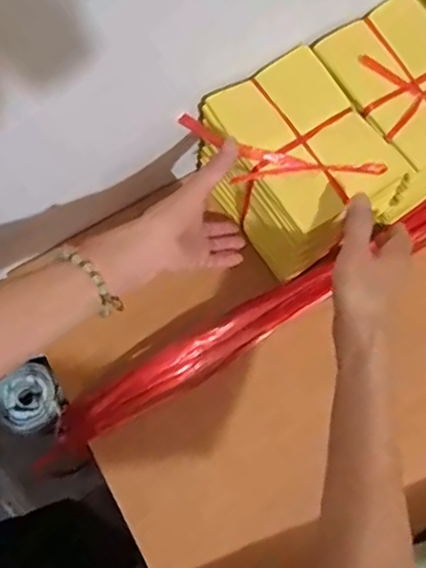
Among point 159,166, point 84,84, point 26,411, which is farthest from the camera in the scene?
point 26,411

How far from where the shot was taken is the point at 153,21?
478mm

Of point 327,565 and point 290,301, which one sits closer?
point 327,565

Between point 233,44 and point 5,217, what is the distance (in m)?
0.268

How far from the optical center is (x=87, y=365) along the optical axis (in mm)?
613

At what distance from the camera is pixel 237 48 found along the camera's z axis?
0.537 m

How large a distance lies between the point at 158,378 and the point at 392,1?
43.8 centimetres

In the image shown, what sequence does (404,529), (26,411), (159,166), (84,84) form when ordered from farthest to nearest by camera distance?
(26,411) → (159,166) → (84,84) → (404,529)

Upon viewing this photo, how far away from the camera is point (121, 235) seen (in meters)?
0.485

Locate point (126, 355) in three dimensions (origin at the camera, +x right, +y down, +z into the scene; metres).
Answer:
(-0.090, 0.074, 0.618)

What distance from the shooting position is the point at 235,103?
1.788 feet

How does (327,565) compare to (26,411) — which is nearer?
(327,565)

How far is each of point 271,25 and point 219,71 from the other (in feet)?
0.211

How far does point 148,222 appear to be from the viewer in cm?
49.0

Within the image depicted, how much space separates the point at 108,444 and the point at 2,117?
33.4cm

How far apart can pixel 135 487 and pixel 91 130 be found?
1.143 ft

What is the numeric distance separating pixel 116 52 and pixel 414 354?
16.10 inches

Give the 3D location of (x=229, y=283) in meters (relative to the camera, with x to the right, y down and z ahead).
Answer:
(0.018, -0.001, 0.623)

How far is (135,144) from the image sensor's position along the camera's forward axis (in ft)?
1.840

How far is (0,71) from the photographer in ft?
1.401

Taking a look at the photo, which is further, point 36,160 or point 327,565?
point 36,160

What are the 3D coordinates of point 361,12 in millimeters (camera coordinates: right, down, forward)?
(147, -268, 555)

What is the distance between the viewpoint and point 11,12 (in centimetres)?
39.1
